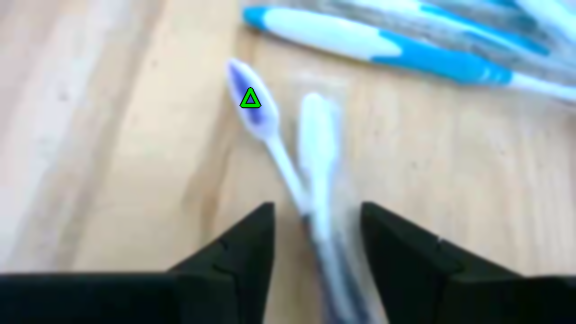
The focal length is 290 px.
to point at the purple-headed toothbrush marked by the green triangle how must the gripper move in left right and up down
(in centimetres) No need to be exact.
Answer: The move is 3 cm left and 4 cm up.
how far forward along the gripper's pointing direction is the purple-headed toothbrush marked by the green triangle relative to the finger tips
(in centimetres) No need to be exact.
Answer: Looks like 2 cm.
